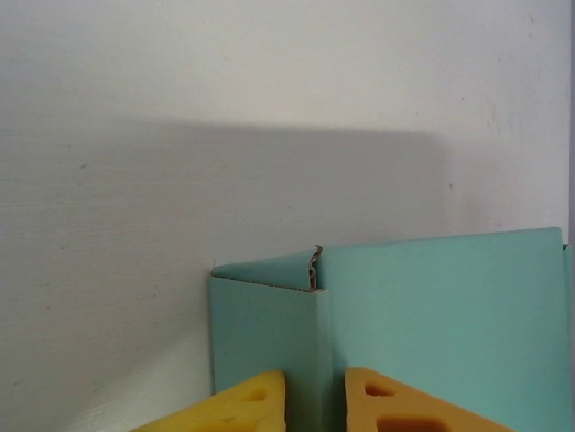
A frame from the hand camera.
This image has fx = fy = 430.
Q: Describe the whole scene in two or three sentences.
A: A gripper with two jaws is reaching in from the bottom of the view, over a folded cardboard object with smooth coloured faces and a raised, open-ended edge. The cardboard rests on a pale, lightly marked surface, and a soft shadow falls on that surface behind it.
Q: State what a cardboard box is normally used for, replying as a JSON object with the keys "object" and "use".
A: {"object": "cardboard box", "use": "storing, packing or carrying items"}
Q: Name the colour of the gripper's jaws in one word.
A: Yellow
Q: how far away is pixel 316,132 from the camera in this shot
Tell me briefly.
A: 14.6 centimetres, roughly.
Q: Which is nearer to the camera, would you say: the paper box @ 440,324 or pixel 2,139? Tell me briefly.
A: Pixel 2,139.
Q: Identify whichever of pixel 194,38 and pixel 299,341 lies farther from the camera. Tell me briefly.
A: Pixel 194,38, by depth.
